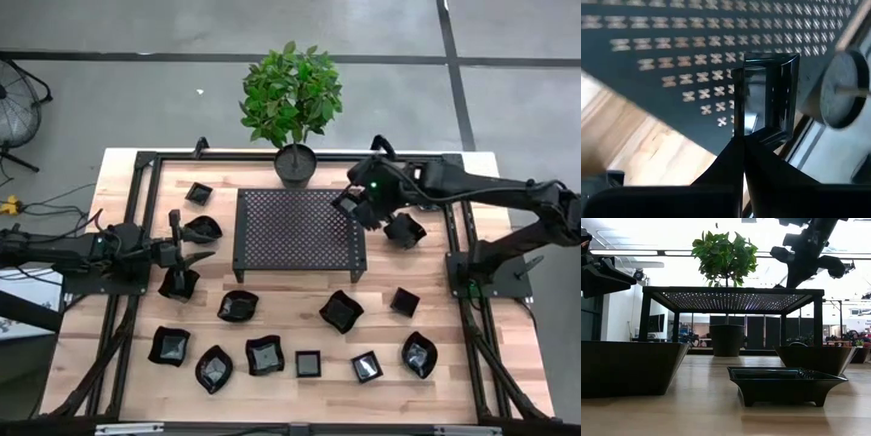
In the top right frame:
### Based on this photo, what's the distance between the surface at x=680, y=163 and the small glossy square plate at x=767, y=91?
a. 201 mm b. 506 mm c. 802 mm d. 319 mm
a.

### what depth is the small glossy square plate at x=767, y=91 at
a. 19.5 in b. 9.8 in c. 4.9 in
c.

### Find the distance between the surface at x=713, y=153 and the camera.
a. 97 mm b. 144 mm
b.

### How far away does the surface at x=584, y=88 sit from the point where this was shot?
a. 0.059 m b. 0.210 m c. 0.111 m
b.

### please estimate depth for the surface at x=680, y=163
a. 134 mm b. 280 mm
b.

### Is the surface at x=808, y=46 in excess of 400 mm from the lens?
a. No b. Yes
a.

